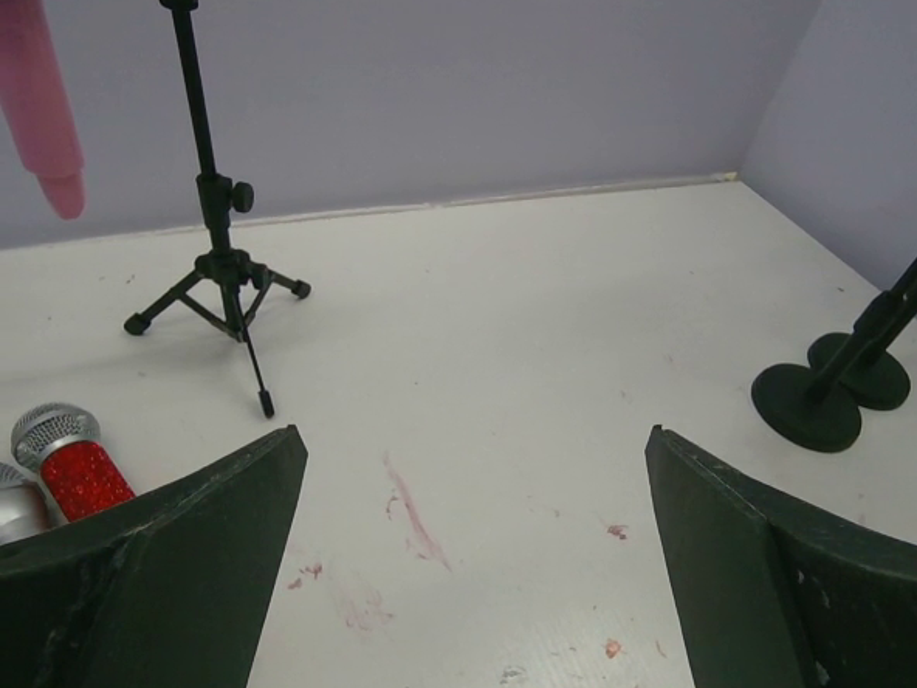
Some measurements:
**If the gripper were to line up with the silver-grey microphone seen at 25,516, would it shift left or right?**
left

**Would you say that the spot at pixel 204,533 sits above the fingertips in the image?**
no

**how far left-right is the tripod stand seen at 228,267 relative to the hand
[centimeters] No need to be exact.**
left 21 cm

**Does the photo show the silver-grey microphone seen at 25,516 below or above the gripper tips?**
below

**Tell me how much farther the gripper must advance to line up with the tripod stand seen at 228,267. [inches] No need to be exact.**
around 11 in

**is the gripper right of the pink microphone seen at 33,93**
yes

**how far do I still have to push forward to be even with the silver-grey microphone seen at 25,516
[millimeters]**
around 86 mm

